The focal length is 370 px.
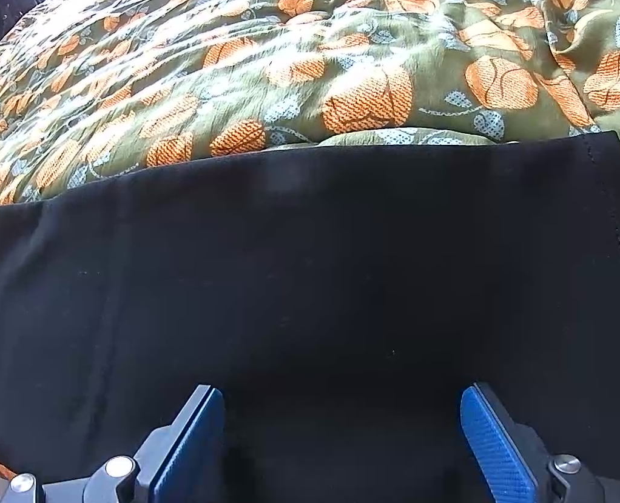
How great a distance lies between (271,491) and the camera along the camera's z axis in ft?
0.336

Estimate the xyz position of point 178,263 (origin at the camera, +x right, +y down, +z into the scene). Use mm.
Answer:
(-54, 4, 147)

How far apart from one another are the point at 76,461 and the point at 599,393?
20.0 centimetres

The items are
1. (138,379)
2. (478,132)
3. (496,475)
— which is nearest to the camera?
(496,475)

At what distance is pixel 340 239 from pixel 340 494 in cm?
8.5

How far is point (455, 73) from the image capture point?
17.1cm

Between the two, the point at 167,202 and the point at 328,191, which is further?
the point at 167,202

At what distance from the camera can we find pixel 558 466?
0.186 ft

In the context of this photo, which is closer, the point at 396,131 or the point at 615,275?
the point at 615,275

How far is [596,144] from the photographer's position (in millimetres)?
104

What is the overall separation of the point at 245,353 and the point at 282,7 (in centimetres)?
31.7

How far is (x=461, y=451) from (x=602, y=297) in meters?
0.065

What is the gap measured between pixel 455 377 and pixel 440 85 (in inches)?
5.52

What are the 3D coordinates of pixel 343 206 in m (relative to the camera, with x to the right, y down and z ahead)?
(0.012, -0.016, 0.133)

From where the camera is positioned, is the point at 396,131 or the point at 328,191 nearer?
the point at 328,191

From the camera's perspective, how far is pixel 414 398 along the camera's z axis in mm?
103

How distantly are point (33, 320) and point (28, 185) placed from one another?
0.476 ft

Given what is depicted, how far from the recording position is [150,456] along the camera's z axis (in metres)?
0.073

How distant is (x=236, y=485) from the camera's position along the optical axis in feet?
0.350

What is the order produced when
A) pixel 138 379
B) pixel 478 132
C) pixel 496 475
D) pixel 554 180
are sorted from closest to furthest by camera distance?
1. pixel 496 475
2. pixel 554 180
3. pixel 138 379
4. pixel 478 132

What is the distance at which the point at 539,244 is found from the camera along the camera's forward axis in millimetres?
105

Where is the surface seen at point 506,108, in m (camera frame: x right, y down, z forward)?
(0.096, -0.074, 0.159)

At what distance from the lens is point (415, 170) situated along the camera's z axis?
0.130 metres
